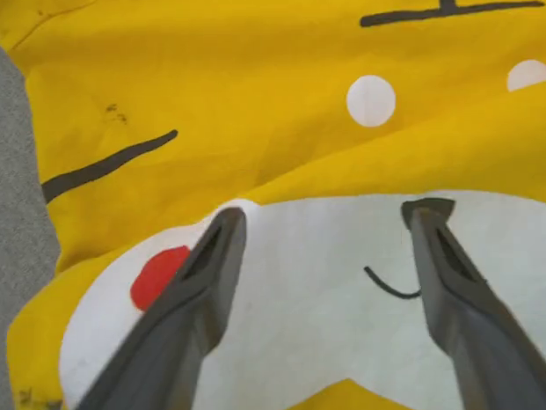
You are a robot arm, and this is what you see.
Estimate how far from the lens the white muzzle located at (542, 306) is.
Answer:
around 5.3 inches
Estimate how far from the lens pixel (505, 192) is.
Answer:
around 5.3 inches
Estimate how far from the lens the garment located at (260, 69) is.
Answer:
around 6.4 inches
